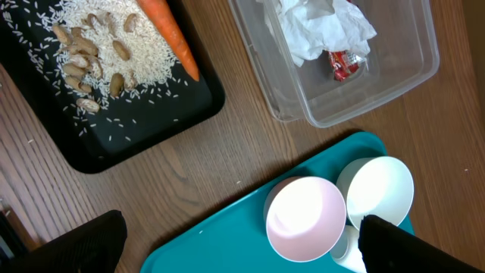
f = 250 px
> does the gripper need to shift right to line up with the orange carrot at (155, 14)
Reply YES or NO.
NO
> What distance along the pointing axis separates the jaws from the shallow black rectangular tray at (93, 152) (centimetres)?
Looks like 18.8 cm.
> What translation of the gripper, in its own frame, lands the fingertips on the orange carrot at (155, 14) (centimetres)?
In the gripper's frame, the offset from the fingertips to the orange carrot at (155, 14) is 9.8 cm left, 7.5 cm up and 23.7 cm forward.
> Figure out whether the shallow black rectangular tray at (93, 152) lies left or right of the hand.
It's left for the shallow black rectangular tray at (93, 152).
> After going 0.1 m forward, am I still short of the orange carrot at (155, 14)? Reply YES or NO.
YES
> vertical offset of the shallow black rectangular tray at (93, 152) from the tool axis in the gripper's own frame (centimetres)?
The gripper's vertical error to the shallow black rectangular tray at (93, 152), expressed in its own frame, is 7.6 cm down.
